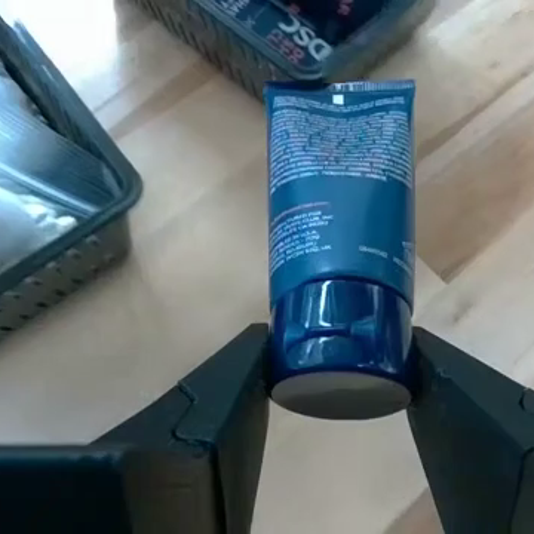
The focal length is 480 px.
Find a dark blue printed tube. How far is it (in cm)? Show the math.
Position in the image: (340, 141)
Edge pixels: (340, 83), (340, 417)
Apparent span = 417 − 83 = 334 px
True span ≈ 7.2 cm
Distance = focal length × true span ÷ apparent span = 480 × 7.2 ÷ 334 = 10.3 cm
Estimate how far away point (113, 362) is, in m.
0.173
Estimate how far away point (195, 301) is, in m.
0.180
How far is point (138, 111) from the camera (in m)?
0.207
